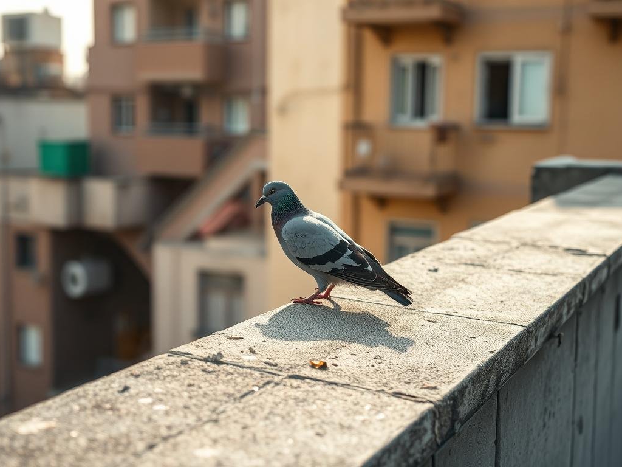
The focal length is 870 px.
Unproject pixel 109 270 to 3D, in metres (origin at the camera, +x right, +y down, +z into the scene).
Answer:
(-5.65, 1.03, 24.46)

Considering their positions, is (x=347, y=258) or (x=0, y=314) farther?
(x=0, y=314)

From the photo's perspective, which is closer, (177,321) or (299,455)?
(299,455)

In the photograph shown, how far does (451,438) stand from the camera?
2.24m

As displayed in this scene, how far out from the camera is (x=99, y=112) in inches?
954

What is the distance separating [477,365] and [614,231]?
2.44m

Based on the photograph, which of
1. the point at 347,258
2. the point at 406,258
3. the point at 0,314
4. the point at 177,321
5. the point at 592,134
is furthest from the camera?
the point at 0,314

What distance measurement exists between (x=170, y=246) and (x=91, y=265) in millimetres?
4549

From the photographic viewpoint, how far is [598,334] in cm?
384

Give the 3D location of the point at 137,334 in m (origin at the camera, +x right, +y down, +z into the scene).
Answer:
(-5.06, 2.93, 25.52)

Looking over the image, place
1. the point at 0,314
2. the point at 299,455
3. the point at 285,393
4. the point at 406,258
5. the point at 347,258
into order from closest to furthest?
the point at 299,455, the point at 285,393, the point at 347,258, the point at 406,258, the point at 0,314

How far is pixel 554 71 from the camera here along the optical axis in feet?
47.0

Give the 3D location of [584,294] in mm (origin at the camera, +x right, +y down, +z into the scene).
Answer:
(1072, 239, 3416)

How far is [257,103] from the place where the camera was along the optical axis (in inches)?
847

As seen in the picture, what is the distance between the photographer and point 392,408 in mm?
2065

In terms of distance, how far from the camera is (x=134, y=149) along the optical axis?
23549 millimetres

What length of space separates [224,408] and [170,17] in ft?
73.8

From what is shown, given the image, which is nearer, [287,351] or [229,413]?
[229,413]

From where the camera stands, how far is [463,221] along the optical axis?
15380mm

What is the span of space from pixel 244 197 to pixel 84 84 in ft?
38.5

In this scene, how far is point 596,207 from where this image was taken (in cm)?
541

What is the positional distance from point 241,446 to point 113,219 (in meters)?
20.6

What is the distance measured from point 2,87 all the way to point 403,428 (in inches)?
1101
